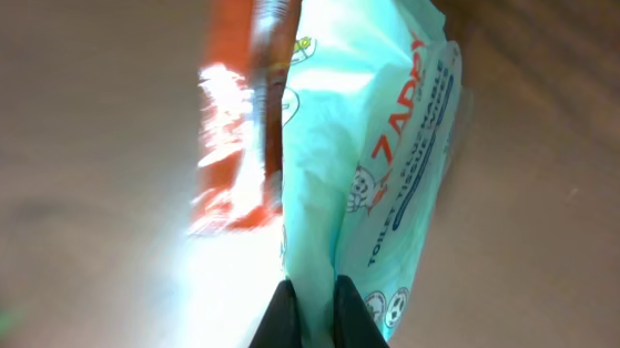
Does the point at column 474, row 164 or the point at column 274, row 283 sit farther from the camera? Answer: the point at column 274, row 283
What distance is the point at column 171, row 134 from the camera at? A rough figure will do. Write numbers in words. Answer: twenty-one centimetres
Length of the straight line joining the point at column 100, row 194 and the point at column 542, row 302? A rough figure will do. Write numbers in words. Answer: twenty-eight centimetres
Tell me by how much the point at column 100, row 194 is farther from the camera than the point at column 512, row 247. A rough figure will do. Write numbers in words. Answer: three centimetres
depth of the point at column 153, row 152
A rough figure will do. Write numbers in words. Answer: twenty-two centimetres
Estimate the camera's range to the point at column 542, row 302. A rough figure will do. Write numbers in words. Answer: twenty-one centimetres
